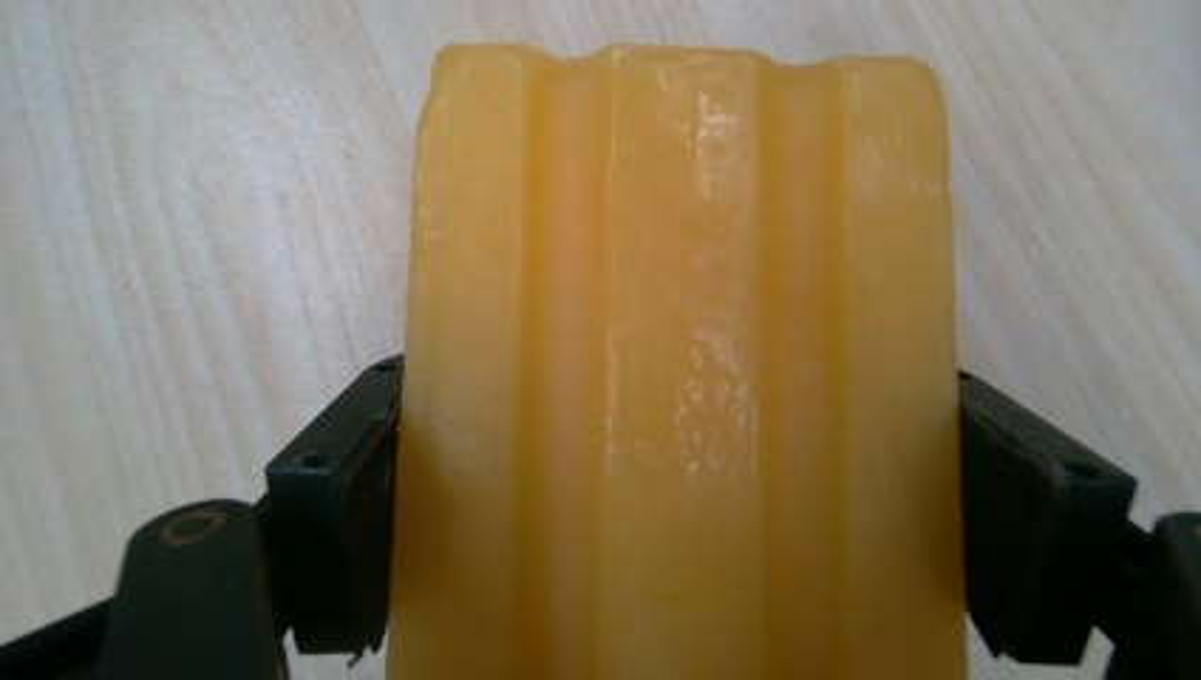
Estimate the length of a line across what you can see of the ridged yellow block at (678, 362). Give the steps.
True span ≈ 6.6 cm
Edge pixels: (406, 362), (953, 362)
Apparent span = 953 - 406 = 547 px
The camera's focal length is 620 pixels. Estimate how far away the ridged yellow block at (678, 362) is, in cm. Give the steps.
Depth = focal length × true span / apparent span = 620 × 6.6 / 547 = 7.5 cm
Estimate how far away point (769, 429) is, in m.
0.073
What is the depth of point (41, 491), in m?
0.107
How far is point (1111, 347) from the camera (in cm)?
11.1
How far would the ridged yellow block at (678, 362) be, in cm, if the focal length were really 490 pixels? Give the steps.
Depth = focal length × true span / apparent span = 490 × 6.6 / 547 = 5.9 cm
